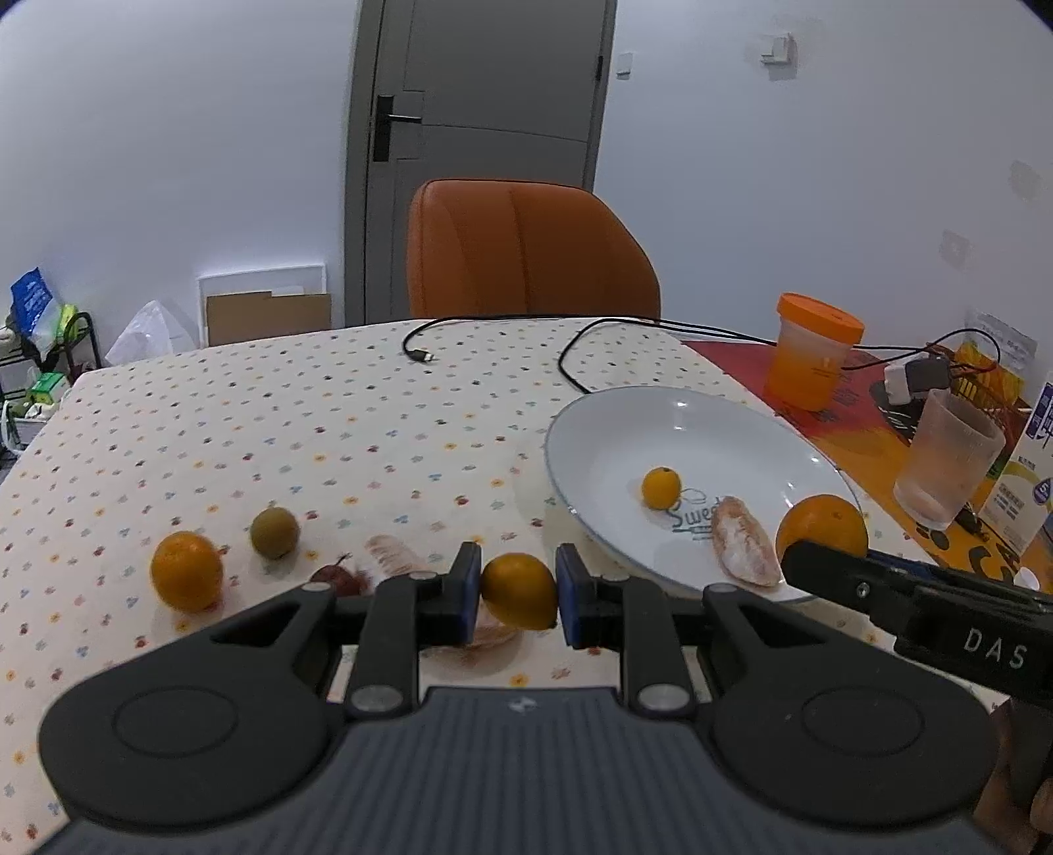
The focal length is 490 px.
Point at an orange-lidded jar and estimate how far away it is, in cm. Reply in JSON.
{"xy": [817, 333], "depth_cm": 42.1}
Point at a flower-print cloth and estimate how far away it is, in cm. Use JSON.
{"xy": [334, 429], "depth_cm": 33.4}
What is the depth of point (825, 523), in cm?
16.3
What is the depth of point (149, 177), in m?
1.074
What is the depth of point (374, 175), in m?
1.386
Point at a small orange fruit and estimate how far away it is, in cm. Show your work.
Position in the image: (659, 488)
Edges: (661, 467), (661, 510)
Size in pixels = 510 − 467 = 43 px
Actual size ≈ 2.6 cm
Depth = focal length × actual size / size in pixels = 490 × 2.6 / 43 = 29.6 cm
